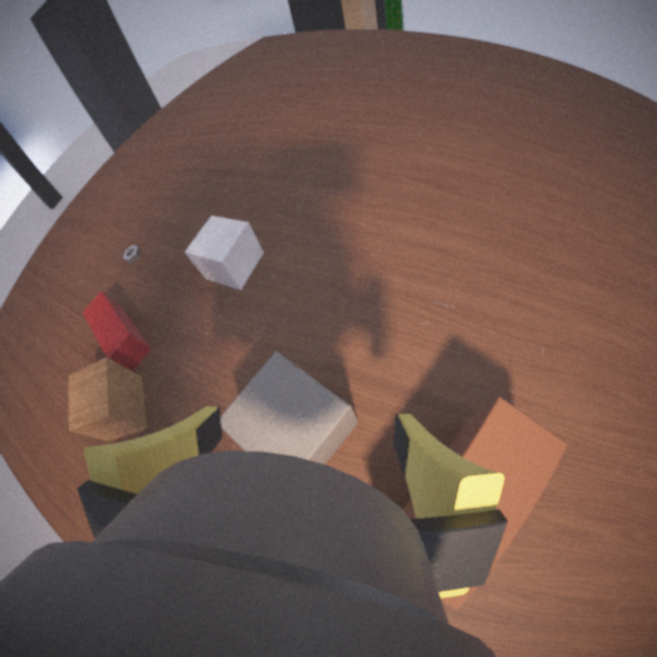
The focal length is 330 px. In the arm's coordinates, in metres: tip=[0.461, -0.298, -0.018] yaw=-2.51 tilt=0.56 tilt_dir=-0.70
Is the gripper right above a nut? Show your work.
Nut: pixel (133, 255)
Spot straight below the gripper: (319, 437)
Offset right in the picture ≈ -0.234 m
Offset up in the picture ≈ 0.188 m
Picture right, in the arm's axes = (cos(yaw), sin(yaw)) = (cos(-2.51), sin(-2.51)) = (-0.807, -0.590)
Picture up, in the arm's axes = (-sin(yaw), cos(yaw)) = (0.590, -0.807)
Move = offset right * picture right + offset up * picture up = -0.234 * (-0.807, -0.590) + 0.188 * (0.590, -0.807) = (0.300, -0.014) m
Target = tip + move = (0.461, -0.298) + (0.300, -0.014) = (0.761, -0.312) m
Length of the move = sqrt(0.300^2 + (-0.014)^2) = 0.300 m
Lined up (within 0.02 m)? 0.300 >= 0.02, so no
